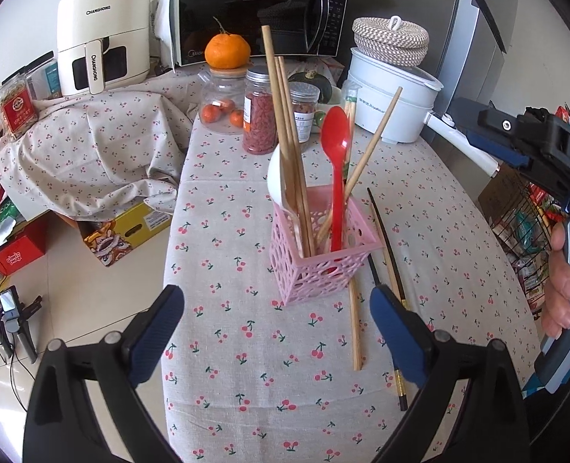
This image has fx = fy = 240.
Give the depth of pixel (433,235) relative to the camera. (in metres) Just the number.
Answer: 0.330
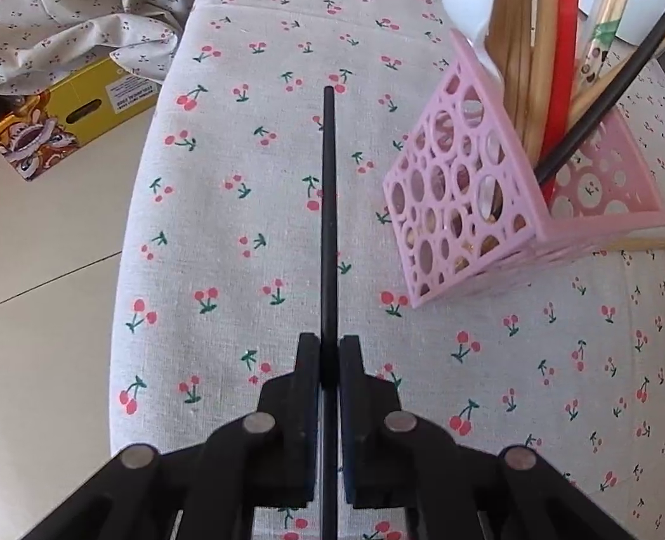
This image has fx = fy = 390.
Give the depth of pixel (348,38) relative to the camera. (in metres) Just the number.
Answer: 0.222
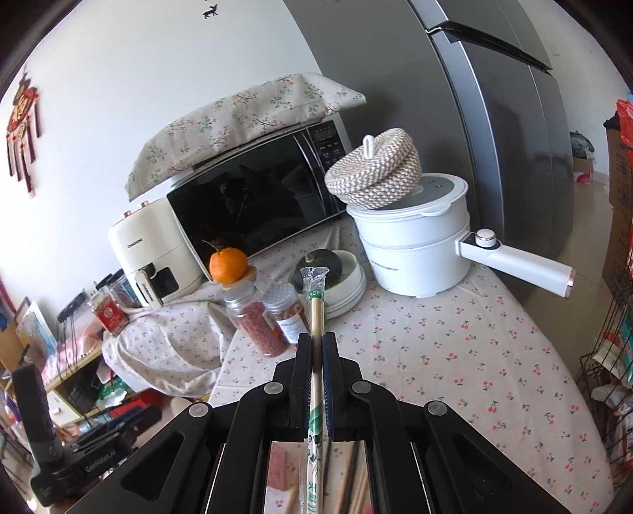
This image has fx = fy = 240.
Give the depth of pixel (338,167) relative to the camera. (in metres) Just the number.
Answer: 0.406
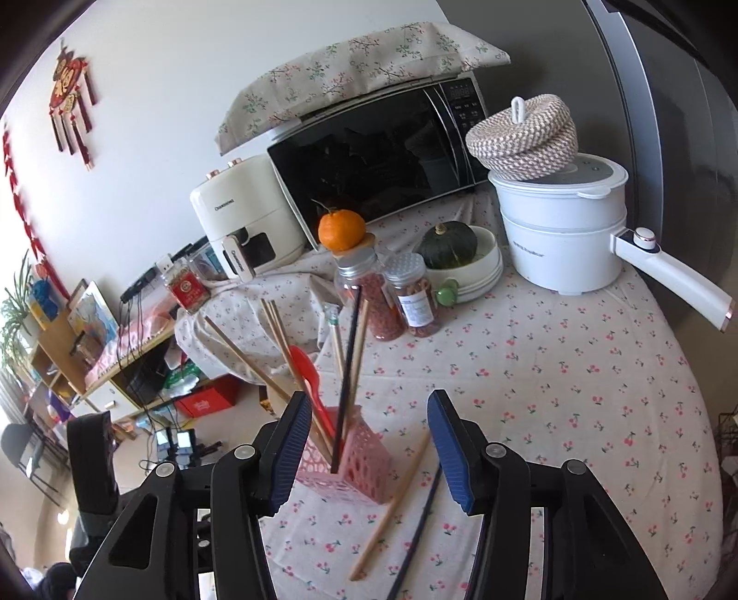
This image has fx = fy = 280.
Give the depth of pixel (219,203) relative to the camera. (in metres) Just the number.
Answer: 0.541
